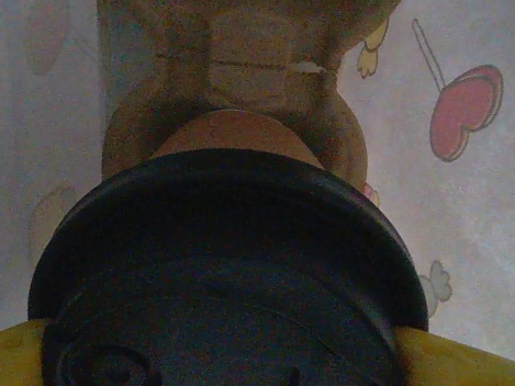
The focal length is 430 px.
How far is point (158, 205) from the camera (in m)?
0.077
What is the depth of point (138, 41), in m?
0.170
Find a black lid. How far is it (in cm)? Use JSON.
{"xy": [225, 291], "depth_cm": 6.6}
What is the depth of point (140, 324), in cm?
7.0
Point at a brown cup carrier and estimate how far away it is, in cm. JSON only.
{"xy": [253, 16], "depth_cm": 15.3}
